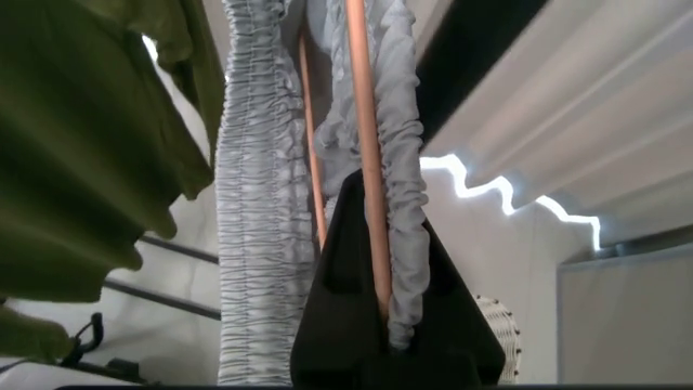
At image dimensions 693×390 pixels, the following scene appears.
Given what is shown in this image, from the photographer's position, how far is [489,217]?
1.319 meters

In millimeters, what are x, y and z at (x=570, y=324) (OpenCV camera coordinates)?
(823, 474, 1262)

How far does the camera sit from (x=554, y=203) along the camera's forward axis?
137.4 cm

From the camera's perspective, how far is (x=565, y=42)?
750mm

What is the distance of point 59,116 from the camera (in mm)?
353

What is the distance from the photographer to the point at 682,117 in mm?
845

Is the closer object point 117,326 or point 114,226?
point 114,226

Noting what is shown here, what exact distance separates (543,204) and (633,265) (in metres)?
0.359

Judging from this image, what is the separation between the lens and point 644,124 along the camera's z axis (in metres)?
0.889

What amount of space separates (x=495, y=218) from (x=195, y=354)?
1107 mm

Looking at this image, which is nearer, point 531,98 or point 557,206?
point 531,98

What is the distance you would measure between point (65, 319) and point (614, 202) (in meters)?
1.794

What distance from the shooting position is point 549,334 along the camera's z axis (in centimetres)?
124.8

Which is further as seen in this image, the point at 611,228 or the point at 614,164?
the point at 611,228

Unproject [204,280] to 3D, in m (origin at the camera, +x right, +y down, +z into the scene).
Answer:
(-0.411, 0.249, 1.017)

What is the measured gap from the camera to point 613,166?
3.555 ft

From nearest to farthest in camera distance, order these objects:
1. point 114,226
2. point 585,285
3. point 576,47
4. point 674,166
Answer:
point 114,226 → point 576,47 → point 674,166 → point 585,285

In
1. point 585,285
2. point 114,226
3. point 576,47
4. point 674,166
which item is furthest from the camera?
point 585,285

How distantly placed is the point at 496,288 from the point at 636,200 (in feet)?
1.915

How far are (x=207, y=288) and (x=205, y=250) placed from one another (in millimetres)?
112

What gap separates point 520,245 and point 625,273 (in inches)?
13.07

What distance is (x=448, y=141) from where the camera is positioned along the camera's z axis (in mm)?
1172

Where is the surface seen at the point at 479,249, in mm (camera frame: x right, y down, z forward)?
(495, 203, 1288)
